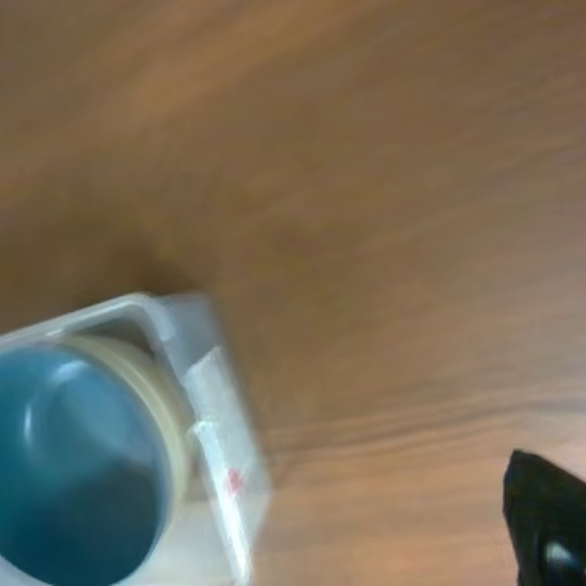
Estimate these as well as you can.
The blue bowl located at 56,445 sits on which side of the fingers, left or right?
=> Left.
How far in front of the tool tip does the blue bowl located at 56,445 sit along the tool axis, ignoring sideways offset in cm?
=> About 24.0 cm.
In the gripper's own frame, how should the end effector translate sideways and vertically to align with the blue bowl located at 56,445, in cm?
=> Left by 12.7 cm, then down by 19.8 cm.
